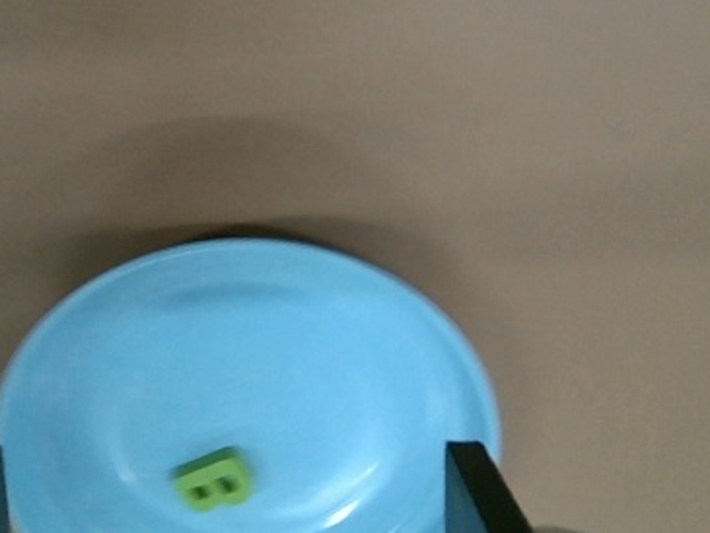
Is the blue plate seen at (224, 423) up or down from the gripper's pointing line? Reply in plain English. It's down in the gripper's frame.
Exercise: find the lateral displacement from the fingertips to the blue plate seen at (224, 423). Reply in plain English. About 9 mm left, I think.
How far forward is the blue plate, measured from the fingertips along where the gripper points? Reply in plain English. Around 143 mm forward.
